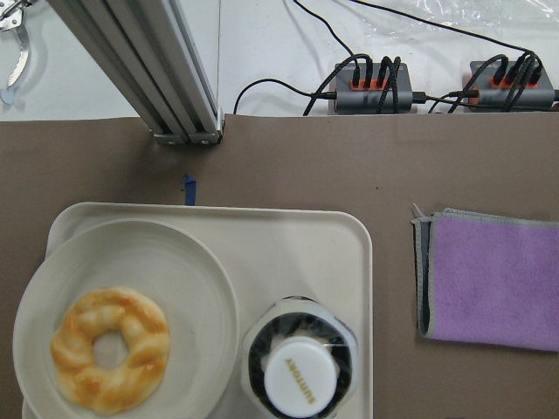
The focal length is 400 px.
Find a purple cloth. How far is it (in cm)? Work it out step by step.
Position in the image: (489, 279)
Edge pixels: (485, 214), (485, 343)
Apparent size = 343 - 214 = 129 px
True size ≈ 11.7 cm
Distance from the camera = focal length × true size / apparent size = 400 × 11.7 / 129 = 36.3 cm
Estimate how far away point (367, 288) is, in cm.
37.3
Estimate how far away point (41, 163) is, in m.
0.41
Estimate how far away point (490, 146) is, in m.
0.41
